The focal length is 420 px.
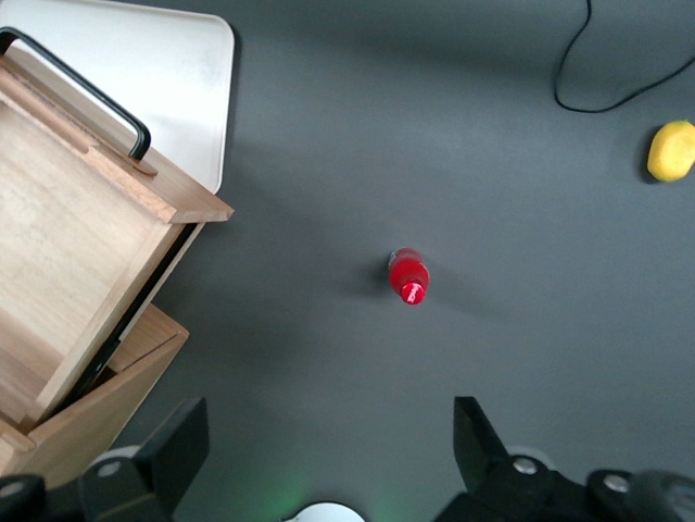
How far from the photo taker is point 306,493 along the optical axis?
2.423 feet

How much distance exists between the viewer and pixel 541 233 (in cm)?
63.4

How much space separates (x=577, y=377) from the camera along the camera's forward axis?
670 millimetres

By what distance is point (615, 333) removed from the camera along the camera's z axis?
653mm

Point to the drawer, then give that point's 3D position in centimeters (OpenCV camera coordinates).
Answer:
(77, 251), at (-31.1, -1.1, 46.8)

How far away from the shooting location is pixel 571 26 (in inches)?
22.91

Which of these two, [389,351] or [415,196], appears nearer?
[415,196]

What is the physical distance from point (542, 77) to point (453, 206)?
219mm

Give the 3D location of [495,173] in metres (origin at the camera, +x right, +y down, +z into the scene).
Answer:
(0.213, -0.131, 0.623)

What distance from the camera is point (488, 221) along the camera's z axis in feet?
2.086

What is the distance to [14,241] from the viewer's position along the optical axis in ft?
1.547

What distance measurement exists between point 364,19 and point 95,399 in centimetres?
60.2

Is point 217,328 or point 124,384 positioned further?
point 217,328

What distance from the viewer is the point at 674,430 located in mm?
675

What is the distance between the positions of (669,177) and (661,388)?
0.337 meters

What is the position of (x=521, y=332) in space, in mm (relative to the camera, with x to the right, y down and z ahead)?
(268, 113, 663)

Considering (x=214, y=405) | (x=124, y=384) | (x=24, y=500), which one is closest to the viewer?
(x=24, y=500)

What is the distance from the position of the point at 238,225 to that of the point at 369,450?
43.9cm

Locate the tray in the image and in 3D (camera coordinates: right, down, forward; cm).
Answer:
(163, 77), at (-28.8, -27.9, 63.0)
